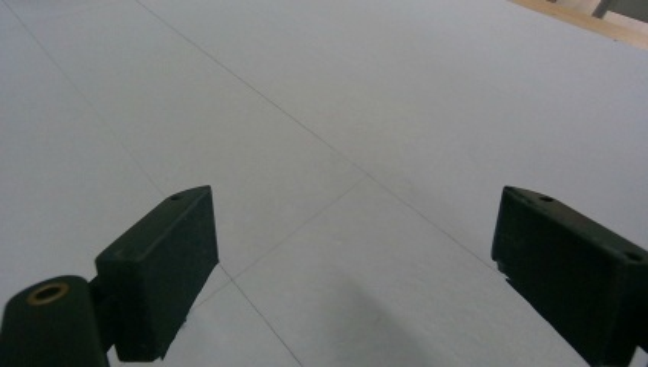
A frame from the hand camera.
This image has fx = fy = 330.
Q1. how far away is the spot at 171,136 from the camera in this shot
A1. The spot at 171,136 sits 20.6 cm from the camera.

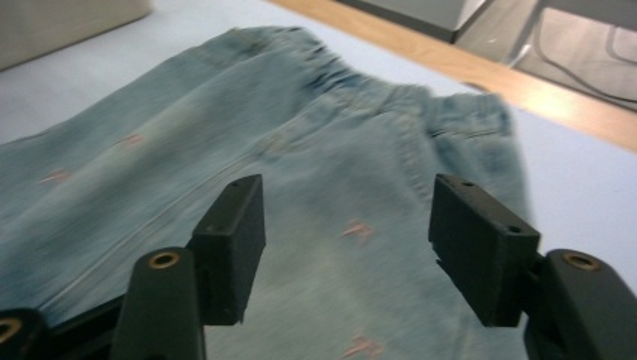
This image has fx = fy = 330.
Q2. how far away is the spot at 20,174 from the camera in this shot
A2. The spot at 20,174 sits 24.8 cm from the camera.

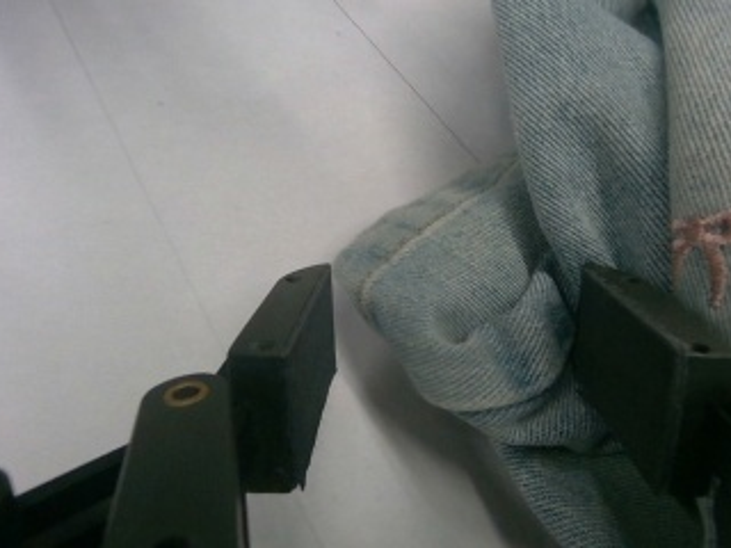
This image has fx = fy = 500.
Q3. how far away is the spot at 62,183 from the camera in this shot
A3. The spot at 62,183 sits 15.1 cm from the camera.

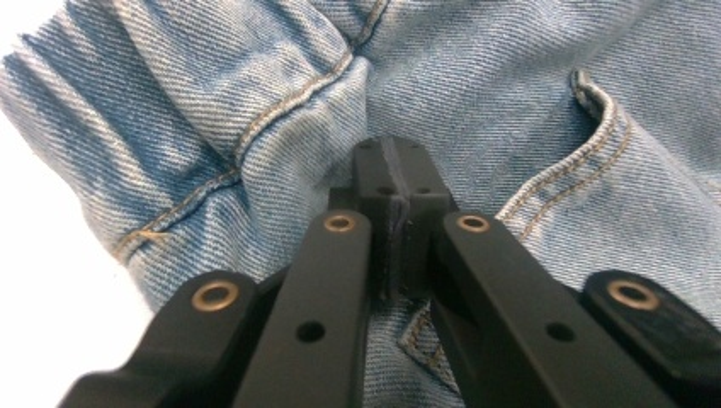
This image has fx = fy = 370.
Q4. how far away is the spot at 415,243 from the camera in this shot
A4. The spot at 415,243 sits 8.4 cm from the camera.

